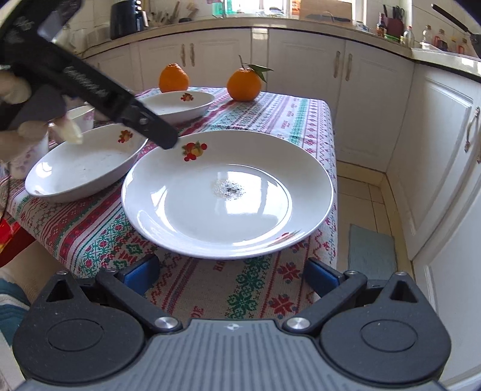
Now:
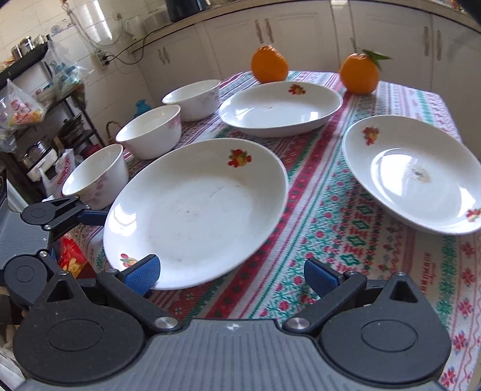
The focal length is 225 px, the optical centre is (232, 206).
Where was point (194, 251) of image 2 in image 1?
hidden
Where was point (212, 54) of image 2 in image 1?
[139, 73]
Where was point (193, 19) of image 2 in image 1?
[129, 38]
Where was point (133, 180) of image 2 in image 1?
[51, 151]
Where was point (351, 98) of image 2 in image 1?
[233, 104]
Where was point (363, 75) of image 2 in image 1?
[245, 84]
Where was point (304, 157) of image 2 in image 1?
hidden
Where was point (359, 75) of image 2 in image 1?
[241, 85]
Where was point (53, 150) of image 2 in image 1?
out of view
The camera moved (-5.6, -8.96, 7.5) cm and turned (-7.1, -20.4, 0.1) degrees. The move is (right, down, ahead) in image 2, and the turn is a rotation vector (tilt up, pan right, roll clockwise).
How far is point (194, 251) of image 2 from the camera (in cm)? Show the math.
Same point in image 1: hidden, so can't triangulate
Depth ≈ 18.9 cm
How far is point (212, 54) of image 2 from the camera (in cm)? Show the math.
Same point in image 1: (139, 73)
Lens distortion: too large to triangulate
Depth ≈ 116.3 cm
